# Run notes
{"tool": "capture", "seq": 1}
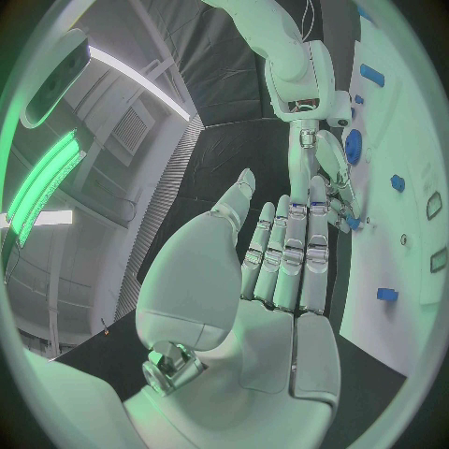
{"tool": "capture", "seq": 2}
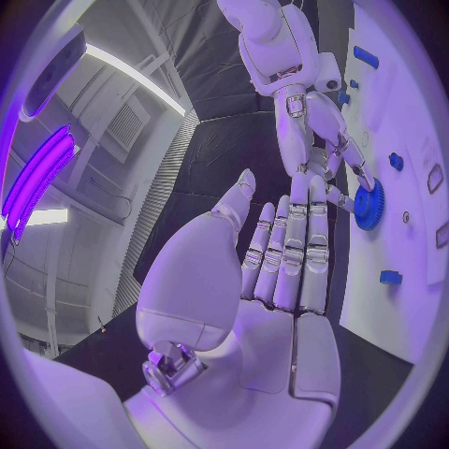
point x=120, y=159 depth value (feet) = 4.2
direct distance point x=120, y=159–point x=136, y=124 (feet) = 1.5
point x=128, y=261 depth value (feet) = 3.9
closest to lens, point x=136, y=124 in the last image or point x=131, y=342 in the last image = point x=131, y=342 in the last image
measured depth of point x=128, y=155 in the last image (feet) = 4.5
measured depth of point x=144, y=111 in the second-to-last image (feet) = 4.4
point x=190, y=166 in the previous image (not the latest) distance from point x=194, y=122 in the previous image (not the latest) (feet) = 2.7
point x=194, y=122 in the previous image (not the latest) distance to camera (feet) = 5.2
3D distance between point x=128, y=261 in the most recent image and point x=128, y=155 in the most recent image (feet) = 3.8
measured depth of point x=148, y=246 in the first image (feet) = 3.8
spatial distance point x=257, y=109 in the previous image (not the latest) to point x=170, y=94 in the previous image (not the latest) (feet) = 5.9
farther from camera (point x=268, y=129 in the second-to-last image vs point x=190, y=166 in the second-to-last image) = point x=190, y=166 in the second-to-last image
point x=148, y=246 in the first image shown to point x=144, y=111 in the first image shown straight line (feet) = 5.1
